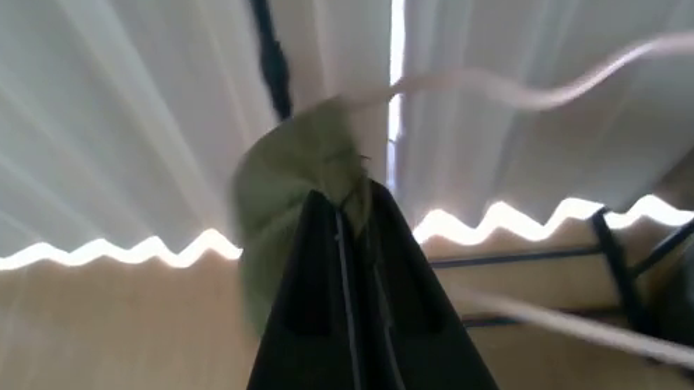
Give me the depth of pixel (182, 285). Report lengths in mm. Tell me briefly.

Relative to the camera, pixel (182, 285) sits at a depth of 1272 millimetres.

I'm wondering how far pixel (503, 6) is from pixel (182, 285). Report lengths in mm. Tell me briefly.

Pixel (503, 6) lies at a distance from pixel (182, 285) of about 1048 millimetres.

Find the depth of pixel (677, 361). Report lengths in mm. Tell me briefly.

Seen from the camera, pixel (677, 361) lies at a depth of 1055 millimetres.

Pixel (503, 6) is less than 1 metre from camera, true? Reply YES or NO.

YES

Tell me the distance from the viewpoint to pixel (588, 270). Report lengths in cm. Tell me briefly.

Pixel (588, 270) appears at a camera distance of 122 centimetres.

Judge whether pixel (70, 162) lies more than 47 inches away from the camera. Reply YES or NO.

NO

